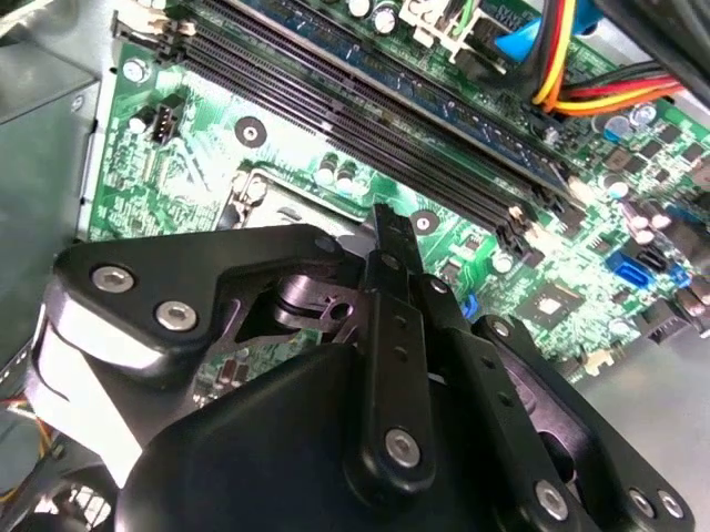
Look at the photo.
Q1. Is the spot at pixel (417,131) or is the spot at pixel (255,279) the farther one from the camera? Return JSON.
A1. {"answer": "spot at pixel (417,131)"}

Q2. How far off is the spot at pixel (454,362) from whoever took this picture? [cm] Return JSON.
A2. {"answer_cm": 9.5}

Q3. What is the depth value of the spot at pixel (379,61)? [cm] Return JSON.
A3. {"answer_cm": 13.0}

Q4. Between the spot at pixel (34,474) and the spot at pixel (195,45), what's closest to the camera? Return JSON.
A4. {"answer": "spot at pixel (195,45)"}

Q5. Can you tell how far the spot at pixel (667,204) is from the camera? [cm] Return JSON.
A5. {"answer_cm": 16.3}

